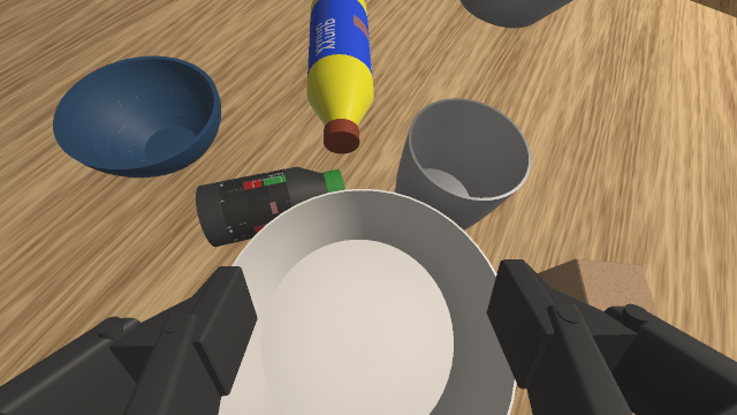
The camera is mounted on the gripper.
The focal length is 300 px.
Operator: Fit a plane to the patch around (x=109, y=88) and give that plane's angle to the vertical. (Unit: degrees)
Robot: roughly 20°
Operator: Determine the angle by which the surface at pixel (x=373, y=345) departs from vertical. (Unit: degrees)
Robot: roughly 90°
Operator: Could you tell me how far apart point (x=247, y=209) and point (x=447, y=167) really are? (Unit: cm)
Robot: roughly 17.5 centimeters
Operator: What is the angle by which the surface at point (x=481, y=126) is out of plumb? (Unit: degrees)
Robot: roughly 1°
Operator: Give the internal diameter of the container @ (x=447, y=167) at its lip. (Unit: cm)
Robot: roughly 7.8 centimeters
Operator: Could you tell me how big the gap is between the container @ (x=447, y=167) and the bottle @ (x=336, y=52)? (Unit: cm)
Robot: roughly 3.8 centimeters
